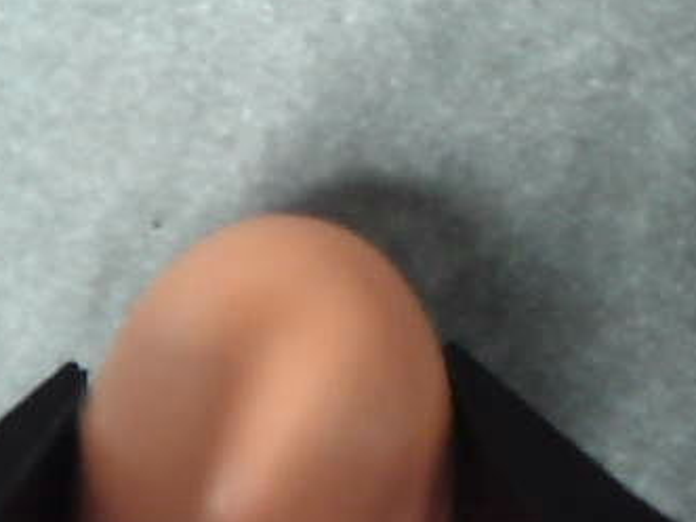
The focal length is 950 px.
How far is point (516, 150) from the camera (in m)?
0.128
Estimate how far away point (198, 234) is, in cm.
13.4
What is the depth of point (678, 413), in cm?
12.2
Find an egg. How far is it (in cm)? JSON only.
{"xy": [265, 518], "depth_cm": 8.5}
